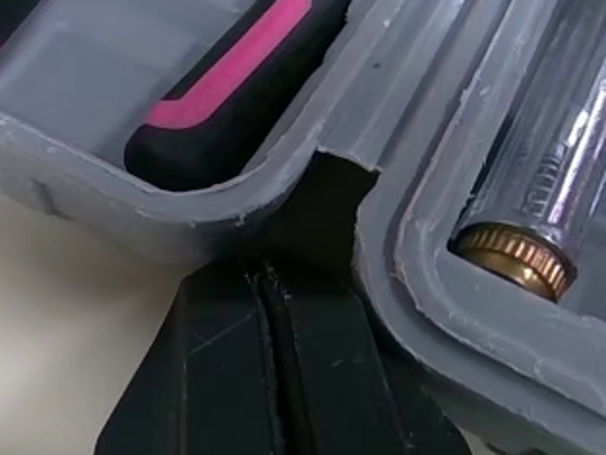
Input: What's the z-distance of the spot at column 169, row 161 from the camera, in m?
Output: approximately 0.090 m
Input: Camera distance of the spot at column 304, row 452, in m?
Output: approximately 0.061 m
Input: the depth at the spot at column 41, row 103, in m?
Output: approximately 0.102 m
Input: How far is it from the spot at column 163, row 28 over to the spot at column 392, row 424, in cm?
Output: approximately 6.7 cm
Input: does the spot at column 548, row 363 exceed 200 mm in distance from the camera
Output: no
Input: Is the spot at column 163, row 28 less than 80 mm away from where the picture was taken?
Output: no
